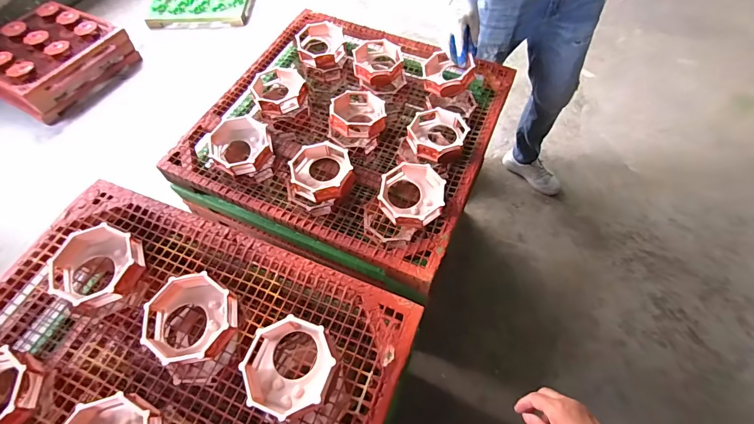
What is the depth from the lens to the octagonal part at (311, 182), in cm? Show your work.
Opposite edges: (290, 172), (353, 172)
Real span across the view ≈ 12.4 cm
Apparent span = 353 - 290 = 63 px
Focal length ≈ 360 px
Depth = focal length × real span / apparent span = 360 × 12.4 / 63 = 70.9 cm
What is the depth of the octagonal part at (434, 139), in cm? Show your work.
Opposite edges: (407, 129), (470, 129)
Real span across the view ≈ 13.3 cm
Apparent span = 470 - 407 = 63 px
Depth = focal length × real span / apparent span = 360 × 13.3 / 63 = 76.0 cm
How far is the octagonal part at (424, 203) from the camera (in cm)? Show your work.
Opposite edges: (377, 195), (444, 195)
Real span across the view ≈ 12.5 cm
Apparent span = 444 - 377 = 67 px
Depth = focal length × real span / apparent span = 360 × 12.5 / 67 = 67.2 cm
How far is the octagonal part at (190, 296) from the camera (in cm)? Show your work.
Opposite edges: (142, 318), (237, 318)
Real span across the view ≈ 13.7 cm
Apparent span = 237 - 142 = 95 px
Depth = focal length × real span / apparent span = 360 × 13.7 / 95 = 51.9 cm
